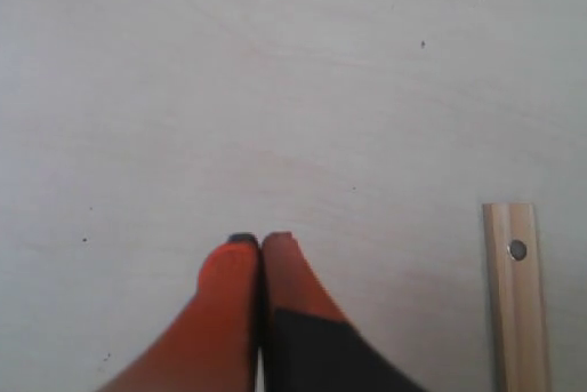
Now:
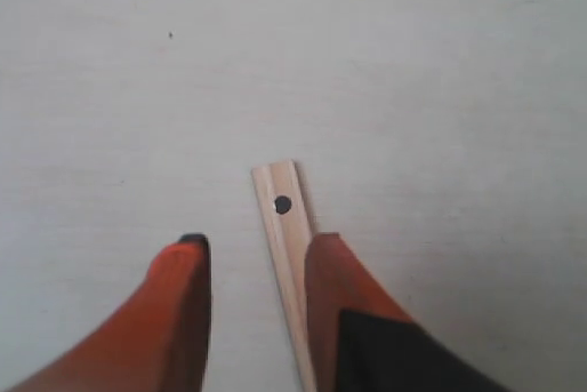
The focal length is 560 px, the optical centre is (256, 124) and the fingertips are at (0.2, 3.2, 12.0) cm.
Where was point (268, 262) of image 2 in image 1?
[486, 306]
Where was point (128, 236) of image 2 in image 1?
[353, 246]
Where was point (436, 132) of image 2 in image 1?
out of view
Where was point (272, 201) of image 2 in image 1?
[507, 244]
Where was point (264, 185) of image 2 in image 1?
[500, 225]
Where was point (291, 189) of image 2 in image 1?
[528, 235]
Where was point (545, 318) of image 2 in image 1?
out of view
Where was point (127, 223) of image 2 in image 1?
[354, 233]
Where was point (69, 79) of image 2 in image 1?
[315, 71]
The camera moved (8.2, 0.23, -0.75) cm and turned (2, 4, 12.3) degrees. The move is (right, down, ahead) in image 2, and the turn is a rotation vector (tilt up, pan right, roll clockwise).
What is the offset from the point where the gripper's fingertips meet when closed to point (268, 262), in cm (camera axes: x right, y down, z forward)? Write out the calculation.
Same point in image 1: (486, 306)
Lens distortion: small
Without the rotation = (486, 306) rotated by (-2, -4, -12.3) degrees = (478, 274)
Parallax in x = 478 − 268 = 210 px
Pixels from centre = 478 − 256 = 222 px
Depth = (focal length × move right − pixels from centre × move ahead) / parallax = (560 × 8.2 − 222 × (-0.75)) / 210 = (4592 − (-166.5)) / 210 = 4758.5 / 210 = 22.7 cm
Right of the camera = (x − centre x) × depth / focal length = (268 − 256) × 22.7 / 560 = 0.5 cm
Down from the camera = (y − centre y) × depth / focal length = (262 − 124) × 22.7 / 560 = 5.6 cm
From the fingertips = (right, down, depth) − fingertips = (0.5, 5.6, 22.7) − (0.2, 3.2, 12.0) = (0.3, 2.4, 10.7) cm
If I closed now, would that point be between the fingertips? no
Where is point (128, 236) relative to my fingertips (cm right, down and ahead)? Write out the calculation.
Same point in image 1: (353, 246)
Lens distortion: small
Without the rotation = (353, 246) rotated by (-2, -4, -12.3) degrees = (340, 246)
Parallax in x = 340 − 128 = 212 px
Pixels from centre = 340 − 256 = 84 px
Depth = (focal length × move right − pixels from centre × move ahead) / parallax = (560 × 8.2 − 84 × (-0.75)) / 212 = (4592 − (-63)) / 212 = 4655 / 212 = 22.0 cm
Right of the camera = (x − centre x) × depth / focal length = (128 − 256) × 22.0 / 560 = -5.0 cm
Down from the camera = (y − centre y) × depth / focal length = (236 − 124) × 22.0 / 560 = 4.4 cm
From the fingertips = (right, down, depth) − fingertips = (-5.0, 4.4, 22.0) − (0.2, 3.2, 12.0) = (-5.2, 1.2, 10.0) cm
If I closed now, would that point be between the fingertips? no
